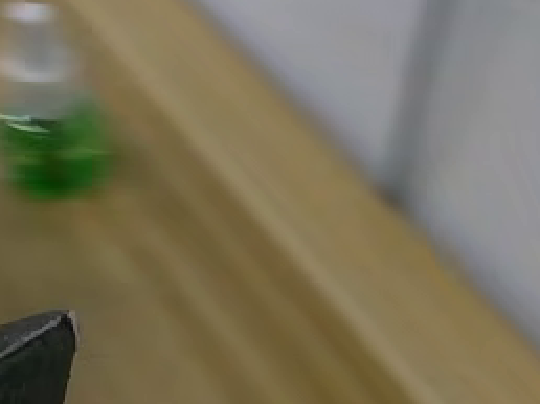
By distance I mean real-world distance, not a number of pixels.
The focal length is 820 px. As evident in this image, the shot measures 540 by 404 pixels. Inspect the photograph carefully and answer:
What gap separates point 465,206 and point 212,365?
11.7cm

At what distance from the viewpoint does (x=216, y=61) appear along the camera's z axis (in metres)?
0.406

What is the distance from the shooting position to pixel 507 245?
0.309m

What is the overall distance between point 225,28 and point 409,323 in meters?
0.200

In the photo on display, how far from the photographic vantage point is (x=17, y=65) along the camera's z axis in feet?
0.994

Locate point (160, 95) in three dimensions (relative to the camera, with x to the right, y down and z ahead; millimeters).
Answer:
(-51, -49, 385)

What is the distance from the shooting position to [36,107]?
31.3cm

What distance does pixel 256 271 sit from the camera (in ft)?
1.047

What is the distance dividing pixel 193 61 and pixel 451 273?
166 mm

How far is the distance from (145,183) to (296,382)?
0.111 meters

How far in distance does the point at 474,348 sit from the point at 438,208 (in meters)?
0.062

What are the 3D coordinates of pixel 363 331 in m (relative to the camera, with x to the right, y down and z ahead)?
(0.035, 0.049, 0.304)

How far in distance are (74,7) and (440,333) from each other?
25.4cm

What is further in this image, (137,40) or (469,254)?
(137,40)

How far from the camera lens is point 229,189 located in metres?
0.347

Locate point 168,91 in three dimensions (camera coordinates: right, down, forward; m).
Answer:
(-0.047, -0.051, 0.388)

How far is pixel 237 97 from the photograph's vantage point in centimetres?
38.9

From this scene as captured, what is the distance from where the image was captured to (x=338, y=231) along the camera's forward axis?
33.6 centimetres

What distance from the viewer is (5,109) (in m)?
0.316
